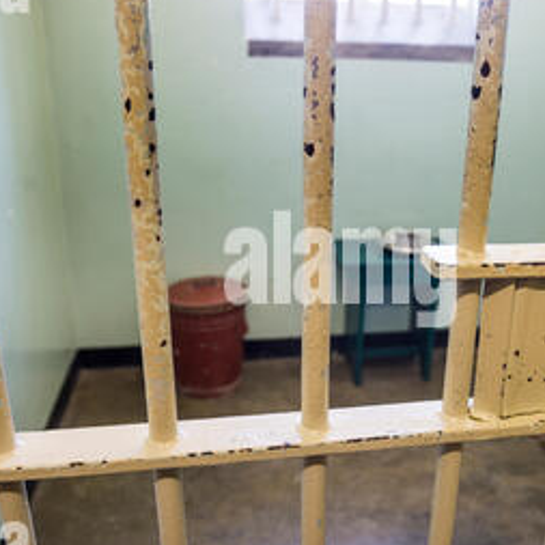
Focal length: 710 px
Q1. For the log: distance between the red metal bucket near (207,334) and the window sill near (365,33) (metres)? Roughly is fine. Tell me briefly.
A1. 0.9 m

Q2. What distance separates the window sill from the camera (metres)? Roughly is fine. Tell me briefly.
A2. I'd estimate 2.0 m.

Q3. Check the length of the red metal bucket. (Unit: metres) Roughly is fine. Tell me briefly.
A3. Best guess, 0.3 m.

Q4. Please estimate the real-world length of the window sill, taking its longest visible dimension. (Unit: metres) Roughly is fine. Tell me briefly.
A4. 0.6 m.

